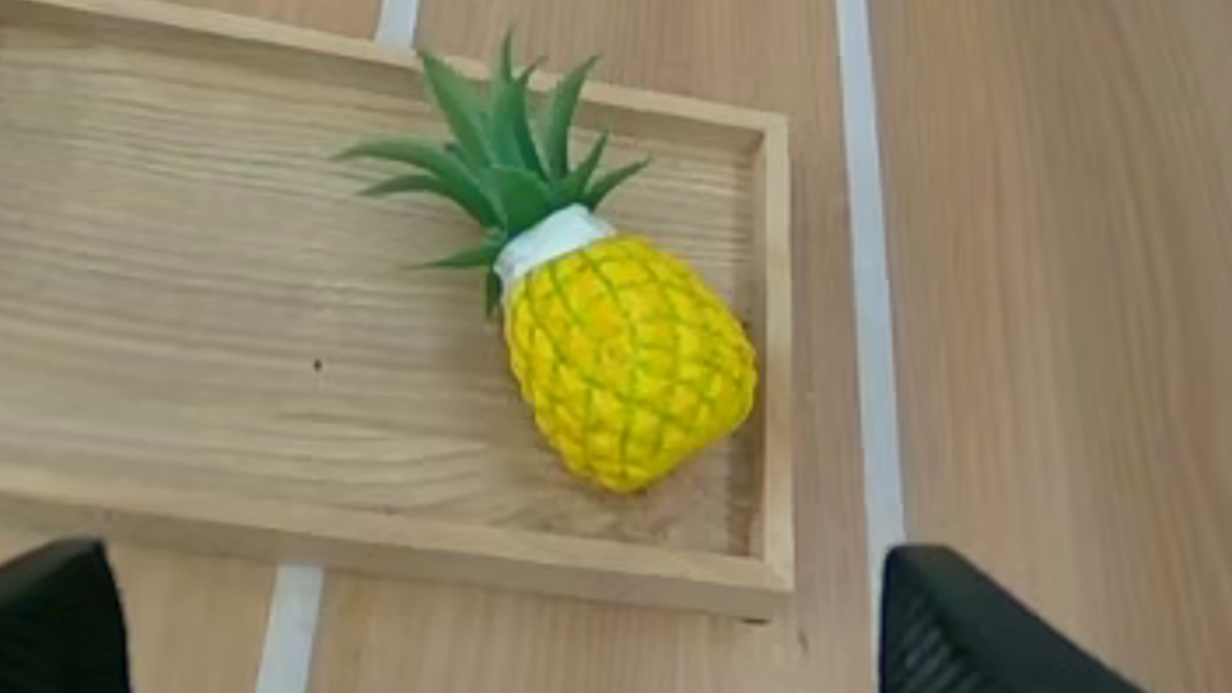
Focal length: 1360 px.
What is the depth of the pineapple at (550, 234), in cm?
36.9
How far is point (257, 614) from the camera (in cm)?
34.8
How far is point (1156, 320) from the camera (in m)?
0.466
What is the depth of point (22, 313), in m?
0.368
